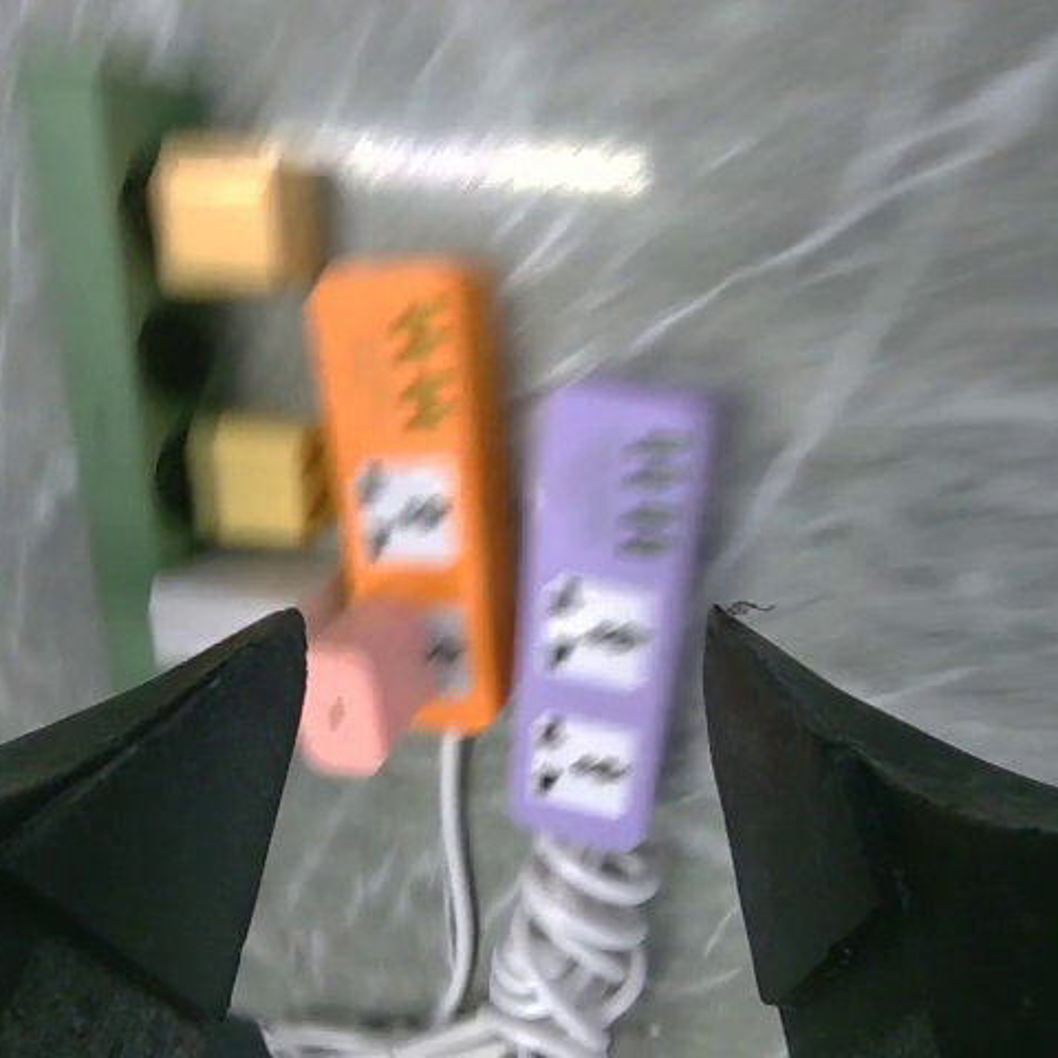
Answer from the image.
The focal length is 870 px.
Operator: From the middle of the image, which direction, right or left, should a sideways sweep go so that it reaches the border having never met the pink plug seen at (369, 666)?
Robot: right
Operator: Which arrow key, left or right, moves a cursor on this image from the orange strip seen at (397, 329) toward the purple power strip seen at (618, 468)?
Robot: right
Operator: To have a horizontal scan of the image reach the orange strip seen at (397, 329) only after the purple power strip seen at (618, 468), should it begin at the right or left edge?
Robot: right
